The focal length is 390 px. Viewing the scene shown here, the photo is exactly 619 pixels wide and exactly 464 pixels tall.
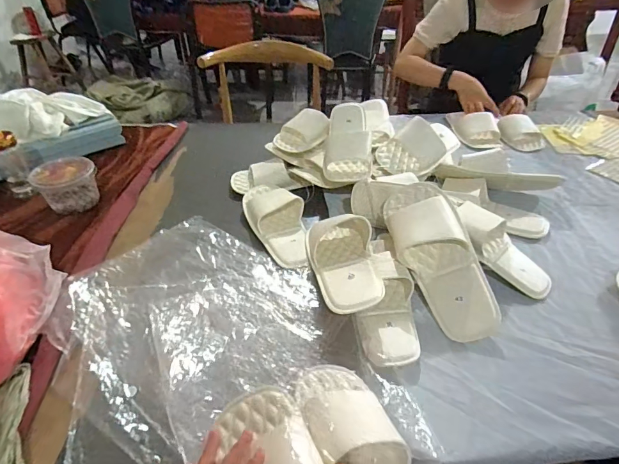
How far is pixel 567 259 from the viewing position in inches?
25.65

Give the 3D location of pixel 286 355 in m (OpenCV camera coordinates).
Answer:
(-0.032, 0.170, 0.531)

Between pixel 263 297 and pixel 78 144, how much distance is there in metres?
0.64

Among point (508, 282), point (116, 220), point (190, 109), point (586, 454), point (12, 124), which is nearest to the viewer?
point (586, 454)

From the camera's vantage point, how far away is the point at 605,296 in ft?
1.91

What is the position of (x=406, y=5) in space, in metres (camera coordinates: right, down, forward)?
(0.350, -0.818, 1.401)

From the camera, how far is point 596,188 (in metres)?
0.81

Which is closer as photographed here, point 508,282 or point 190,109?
point 508,282

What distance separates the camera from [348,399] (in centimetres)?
42.9

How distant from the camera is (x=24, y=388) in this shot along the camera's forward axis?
1.547 feet

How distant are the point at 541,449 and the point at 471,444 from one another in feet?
0.26

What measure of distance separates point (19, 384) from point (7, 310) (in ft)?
0.30

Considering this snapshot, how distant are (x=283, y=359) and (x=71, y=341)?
0.29 meters

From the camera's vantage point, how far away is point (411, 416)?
0.43 metres

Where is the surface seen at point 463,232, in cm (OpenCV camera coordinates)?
(23.6, 0.2, 58.7)

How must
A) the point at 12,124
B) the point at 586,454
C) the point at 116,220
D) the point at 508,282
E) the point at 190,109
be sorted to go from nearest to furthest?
the point at 586,454 → the point at 508,282 → the point at 116,220 → the point at 12,124 → the point at 190,109

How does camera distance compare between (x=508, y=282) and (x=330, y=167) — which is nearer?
(x=508, y=282)

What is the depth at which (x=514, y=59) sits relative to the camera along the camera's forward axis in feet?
3.72

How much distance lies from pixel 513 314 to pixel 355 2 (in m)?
1.84

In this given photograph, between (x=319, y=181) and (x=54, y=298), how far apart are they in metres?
0.49

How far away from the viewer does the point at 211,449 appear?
371 mm

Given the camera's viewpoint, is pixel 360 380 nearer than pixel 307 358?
Yes

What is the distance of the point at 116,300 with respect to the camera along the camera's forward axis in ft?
1.91
